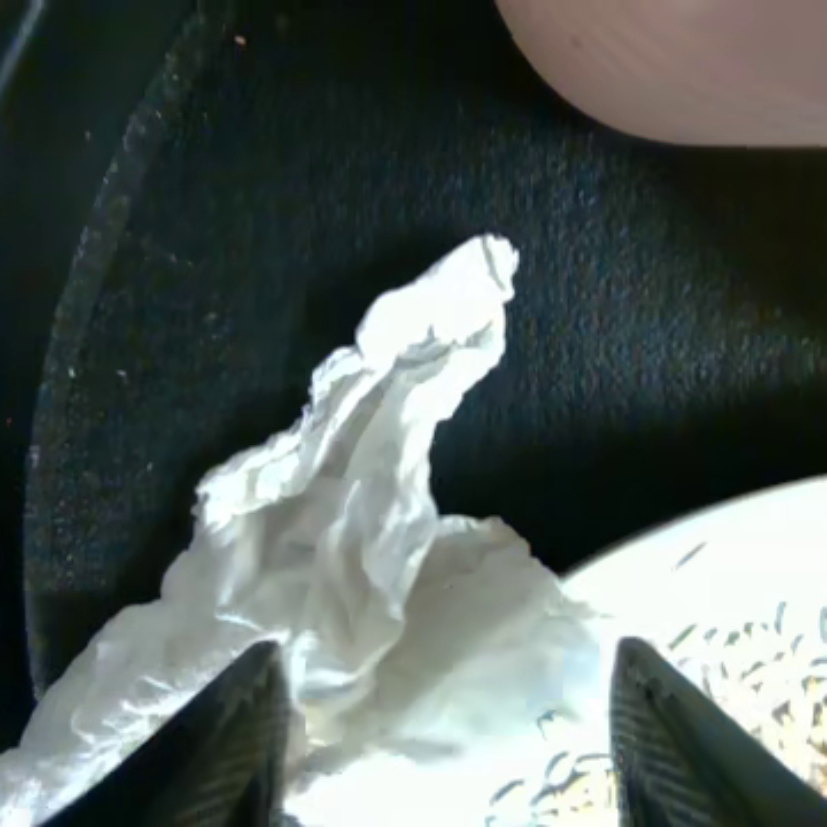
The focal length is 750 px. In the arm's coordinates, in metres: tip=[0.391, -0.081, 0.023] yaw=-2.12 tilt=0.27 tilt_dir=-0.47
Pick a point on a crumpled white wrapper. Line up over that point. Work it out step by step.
Crumpled white wrapper: pixel (373, 529)
Where the gripper would land: (451, 620)
Error right in the image ≈ -0.012 m
Error up in the image ≈ 0.014 m
Image right, in the arm's axes = (cos(yaw), sin(yaw)) = (cos(-2.12), sin(-2.12)) = (-0.522, -0.853)
Image up, in the arm's axes = (-sin(yaw), cos(yaw)) = (0.853, -0.522)
Move = error right × image right + error up × image up = -0.012 × (-0.522, -0.853) + 0.014 × (0.853, -0.522) = (0.018, 0.003) m
Goal = tip + move = (0.391, -0.081) + (0.018, 0.003) = (0.409, -0.078) m
Length of the move = √(0.018² + 0.003²) = 0.018 m
Lined up before moving (within 0.02 m)? 0.018 < 0.02, so yes
